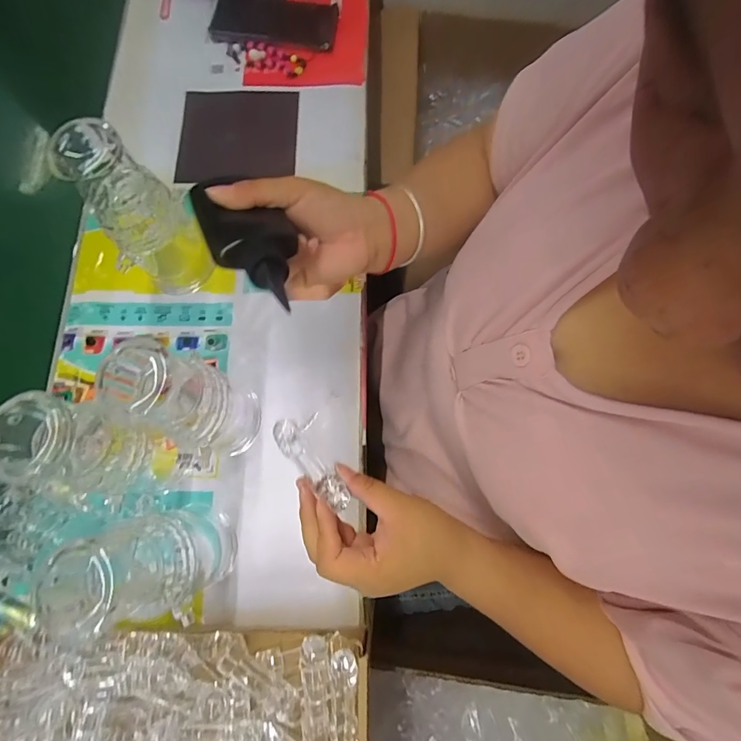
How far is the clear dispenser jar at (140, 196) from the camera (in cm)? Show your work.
Endpoints: (66, 122), (199, 288)
Actual size ≈ 20.0 cm
Size in the image = sqrt((199 - 66)^2 + (288 - 122)^2) = 213 px
Focal length ≈ 410 px
Depth = focal length * actual size / size in the image = 410 * 20.0 / 213 = 38.5 cm
